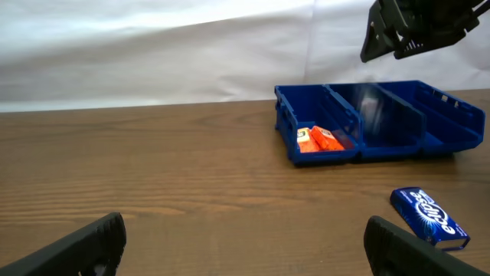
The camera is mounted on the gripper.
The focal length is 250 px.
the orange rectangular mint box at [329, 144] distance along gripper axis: 0.278 m.
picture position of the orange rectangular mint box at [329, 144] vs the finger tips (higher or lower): Higher.
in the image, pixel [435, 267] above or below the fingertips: Below.
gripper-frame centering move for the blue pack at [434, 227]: 0.200 m right / 0.128 m down.
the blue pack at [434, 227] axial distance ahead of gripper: 0.135 m.
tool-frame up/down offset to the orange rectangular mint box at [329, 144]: 0.106 m down.
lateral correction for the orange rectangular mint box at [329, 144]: Right.
